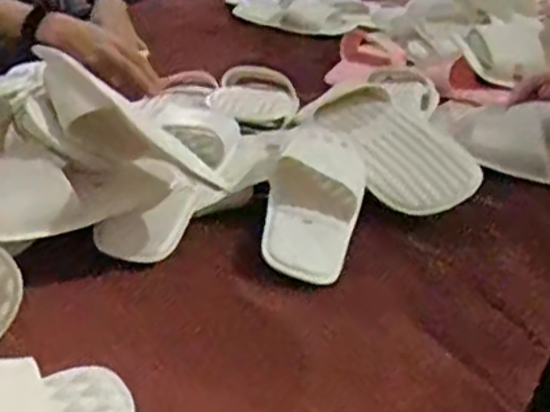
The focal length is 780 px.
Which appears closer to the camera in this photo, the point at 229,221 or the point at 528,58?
the point at 229,221

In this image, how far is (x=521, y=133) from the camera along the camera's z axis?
97.2 cm

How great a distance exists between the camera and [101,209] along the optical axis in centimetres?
72.3

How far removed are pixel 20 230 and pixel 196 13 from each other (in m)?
1.006

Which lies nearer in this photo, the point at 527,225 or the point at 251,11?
the point at 527,225

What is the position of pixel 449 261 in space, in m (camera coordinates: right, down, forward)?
(0.168, 0.054, 0.738)

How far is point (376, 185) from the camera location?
2.702ft

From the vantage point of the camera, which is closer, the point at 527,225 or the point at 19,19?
the point at 527,225

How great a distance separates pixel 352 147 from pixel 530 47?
51.3cm

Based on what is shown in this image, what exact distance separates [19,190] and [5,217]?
0.025 meters

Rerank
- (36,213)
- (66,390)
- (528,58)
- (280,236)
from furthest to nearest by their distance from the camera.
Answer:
(528,58) > (280,236) > (36,213) > (66,390)

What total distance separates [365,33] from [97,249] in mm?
779

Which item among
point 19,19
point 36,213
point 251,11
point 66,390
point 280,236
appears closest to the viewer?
point 66,390

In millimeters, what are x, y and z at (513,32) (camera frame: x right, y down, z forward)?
(388, -282, 1241)

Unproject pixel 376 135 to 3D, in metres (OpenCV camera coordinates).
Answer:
(0.115, -0.080, 0.877)

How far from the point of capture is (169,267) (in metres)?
0.719

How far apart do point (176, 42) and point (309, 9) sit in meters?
0.273

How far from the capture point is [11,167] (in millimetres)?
661

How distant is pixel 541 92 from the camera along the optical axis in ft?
3.636

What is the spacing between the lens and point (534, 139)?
0.960 m

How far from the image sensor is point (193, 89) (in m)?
1.041

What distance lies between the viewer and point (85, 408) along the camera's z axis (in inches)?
21.01

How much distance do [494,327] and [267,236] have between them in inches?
8.75
